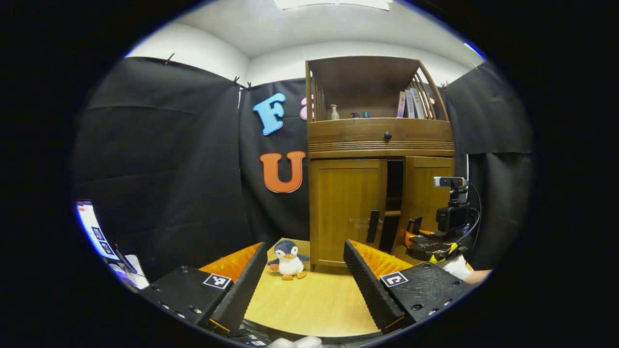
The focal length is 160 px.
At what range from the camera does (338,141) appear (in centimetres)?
48.2

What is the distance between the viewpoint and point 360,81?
0.654m

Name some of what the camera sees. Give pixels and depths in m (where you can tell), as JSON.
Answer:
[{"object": "shoe cabinet", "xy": [379, 165], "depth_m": 0.450}, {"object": "toy penguin", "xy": [288, 253], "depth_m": 0.527}, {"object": "table", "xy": [314, 304]}]

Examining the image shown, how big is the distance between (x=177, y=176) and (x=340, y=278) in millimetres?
947

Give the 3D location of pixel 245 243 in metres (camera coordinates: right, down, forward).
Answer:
(-0.442, 0.545, 0.948)

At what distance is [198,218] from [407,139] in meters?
1.034

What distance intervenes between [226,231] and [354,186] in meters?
0.828

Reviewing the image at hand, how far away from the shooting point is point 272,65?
1052mm

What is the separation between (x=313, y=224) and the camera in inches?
21.27

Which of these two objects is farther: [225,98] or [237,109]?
[237,109]

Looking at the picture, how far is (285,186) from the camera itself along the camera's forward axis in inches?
38.71

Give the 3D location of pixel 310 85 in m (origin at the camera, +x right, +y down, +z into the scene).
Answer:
(0.014, -0.433, 0.541)

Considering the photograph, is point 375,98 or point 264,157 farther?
point 264,157

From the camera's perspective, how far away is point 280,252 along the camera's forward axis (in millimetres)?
530

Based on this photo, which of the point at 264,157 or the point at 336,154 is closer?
the point at 336,154

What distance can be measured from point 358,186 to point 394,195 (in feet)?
0.434

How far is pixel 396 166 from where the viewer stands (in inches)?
17.35

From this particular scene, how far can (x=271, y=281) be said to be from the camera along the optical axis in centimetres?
50.3
